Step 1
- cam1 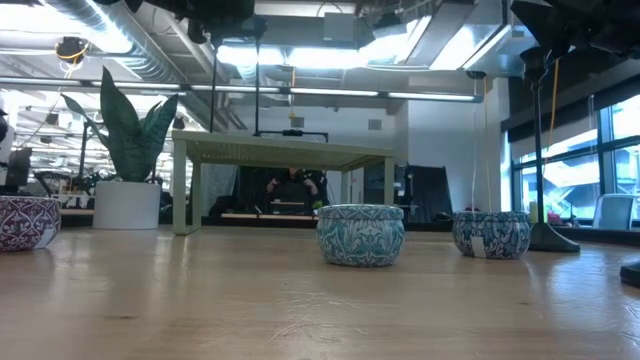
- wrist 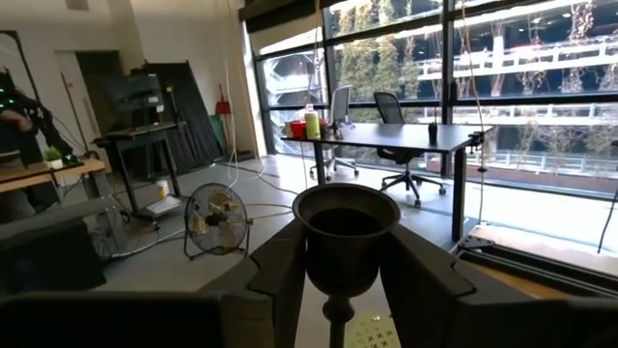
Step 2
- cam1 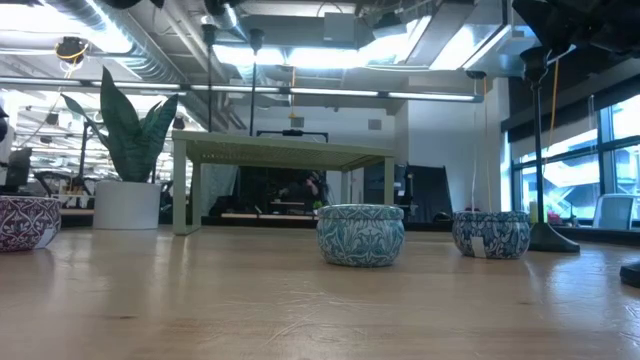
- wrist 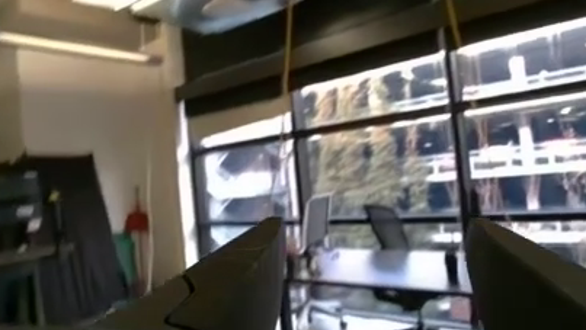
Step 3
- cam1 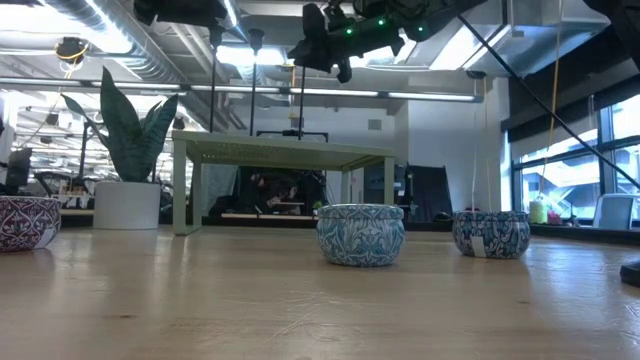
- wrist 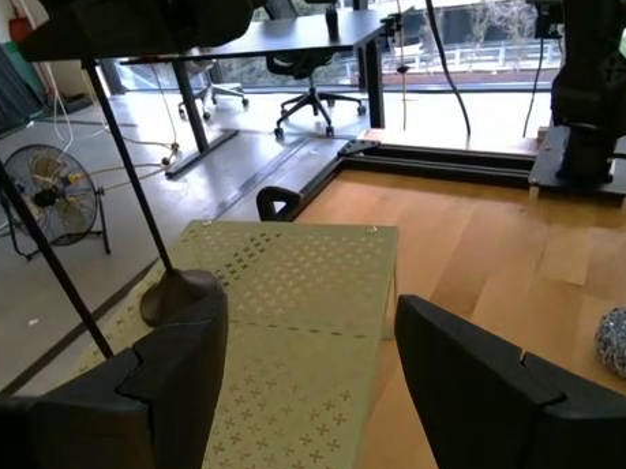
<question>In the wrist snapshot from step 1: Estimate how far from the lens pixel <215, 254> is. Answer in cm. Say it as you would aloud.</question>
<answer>Two hundred fifty-six centimetres.</answer>
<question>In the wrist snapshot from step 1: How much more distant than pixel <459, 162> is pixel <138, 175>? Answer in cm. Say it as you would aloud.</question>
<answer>One hundred eighty-four centimetres.</answer>
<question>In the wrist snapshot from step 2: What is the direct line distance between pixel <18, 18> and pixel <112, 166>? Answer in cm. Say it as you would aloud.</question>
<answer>One hundred sixty-eight centimetres.</answer>
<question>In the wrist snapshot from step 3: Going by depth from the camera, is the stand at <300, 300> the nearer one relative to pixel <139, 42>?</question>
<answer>No.</answer>
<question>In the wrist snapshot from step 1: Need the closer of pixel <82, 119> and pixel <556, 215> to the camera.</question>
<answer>Pixel <556, 215>.</answer>
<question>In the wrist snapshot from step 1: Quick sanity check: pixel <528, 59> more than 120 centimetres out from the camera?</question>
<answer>Yes.</answer>
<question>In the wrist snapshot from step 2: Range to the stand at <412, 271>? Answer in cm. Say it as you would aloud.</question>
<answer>Two hundred thirty-five centimetres.</answer>
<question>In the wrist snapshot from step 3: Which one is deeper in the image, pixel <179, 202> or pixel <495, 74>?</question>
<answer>Pixel <495, 74>.</answer>
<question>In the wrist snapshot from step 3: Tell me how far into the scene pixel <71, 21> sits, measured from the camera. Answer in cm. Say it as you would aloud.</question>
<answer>Twenty-three centimetres.</answer>
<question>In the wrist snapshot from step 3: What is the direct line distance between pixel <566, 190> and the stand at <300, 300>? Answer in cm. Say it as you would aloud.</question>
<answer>Forty-eight centimetres.</answer>
